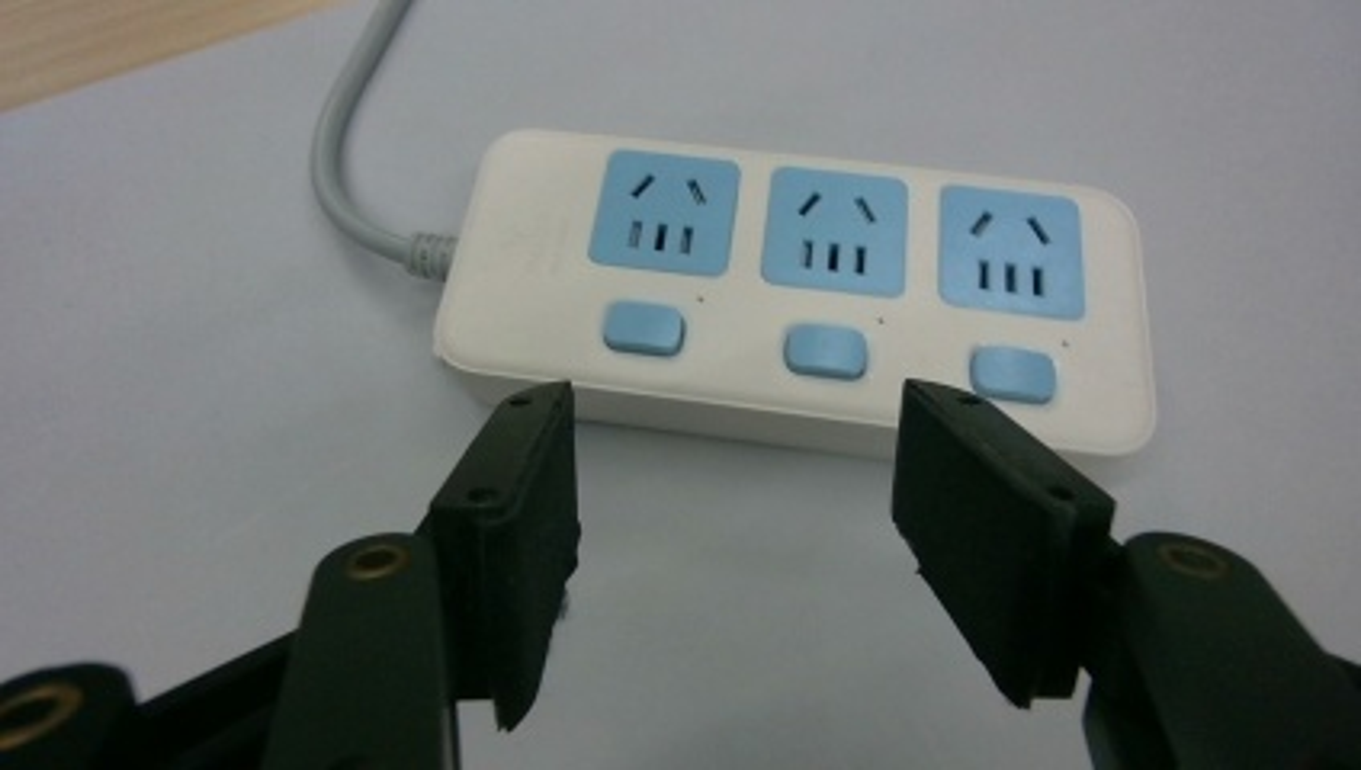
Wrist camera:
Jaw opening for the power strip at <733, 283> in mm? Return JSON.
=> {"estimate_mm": 73}
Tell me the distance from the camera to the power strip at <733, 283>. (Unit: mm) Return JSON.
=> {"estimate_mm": 166}
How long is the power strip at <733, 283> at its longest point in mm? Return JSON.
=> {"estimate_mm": 165}
